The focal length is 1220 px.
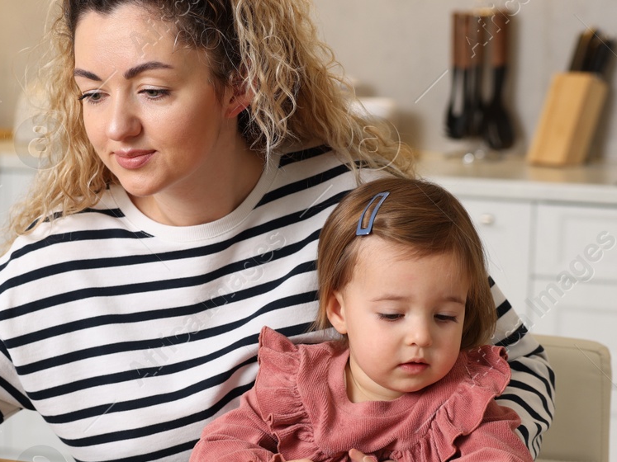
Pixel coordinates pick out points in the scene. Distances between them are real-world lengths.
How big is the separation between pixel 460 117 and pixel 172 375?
2121mm

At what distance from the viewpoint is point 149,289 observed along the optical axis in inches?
56.0

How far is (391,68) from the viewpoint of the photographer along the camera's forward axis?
3.51 metres

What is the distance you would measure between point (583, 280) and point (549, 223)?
153 mm

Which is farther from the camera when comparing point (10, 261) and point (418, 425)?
point (10, 261)

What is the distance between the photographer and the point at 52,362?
1406 mm

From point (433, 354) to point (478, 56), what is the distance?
2.28 m

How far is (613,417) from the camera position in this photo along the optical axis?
9.46 ft

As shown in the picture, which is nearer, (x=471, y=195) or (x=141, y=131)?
(x=141, y=131)

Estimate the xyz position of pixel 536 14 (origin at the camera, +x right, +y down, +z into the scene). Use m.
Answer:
(0.61, -0.58, 3.38)

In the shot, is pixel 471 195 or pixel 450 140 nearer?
pixel 471 195

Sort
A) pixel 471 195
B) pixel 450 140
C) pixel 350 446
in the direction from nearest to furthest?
pixel 350 446, pixel 471 195, pixel 450 140

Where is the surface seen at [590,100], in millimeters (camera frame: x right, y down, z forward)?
(728, -336, 3250)

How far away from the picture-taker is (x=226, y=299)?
1427 mm

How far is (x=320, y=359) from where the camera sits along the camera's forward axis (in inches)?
49.8

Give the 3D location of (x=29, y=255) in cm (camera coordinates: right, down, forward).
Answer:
(-33, 3, 144)

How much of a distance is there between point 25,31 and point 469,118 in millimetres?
1441

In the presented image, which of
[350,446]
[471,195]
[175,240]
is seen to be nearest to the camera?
[350,446]

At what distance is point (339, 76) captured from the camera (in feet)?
5.22

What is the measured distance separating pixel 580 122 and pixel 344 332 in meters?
2.03

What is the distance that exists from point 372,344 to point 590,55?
2.27 metres

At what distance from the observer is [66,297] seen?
4.65 ft

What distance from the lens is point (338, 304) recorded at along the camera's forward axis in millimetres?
1326
